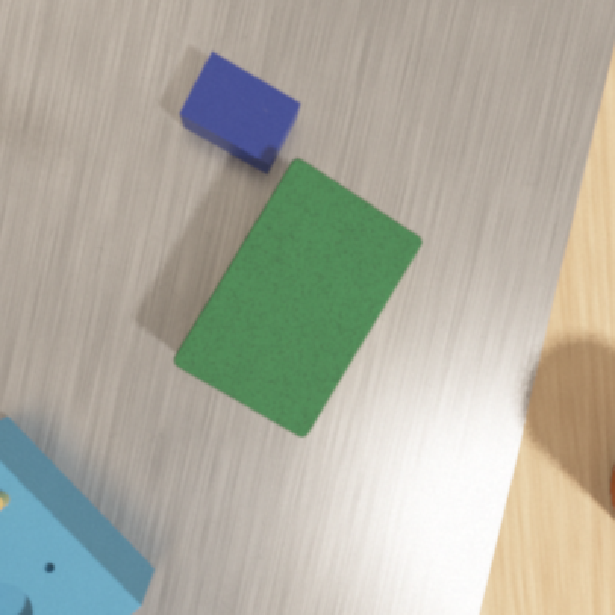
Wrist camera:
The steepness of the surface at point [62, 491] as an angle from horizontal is 90°.
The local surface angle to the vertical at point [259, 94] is 90°.
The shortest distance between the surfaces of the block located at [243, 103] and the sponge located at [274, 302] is 10 millimeters.
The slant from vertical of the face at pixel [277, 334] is 90°.
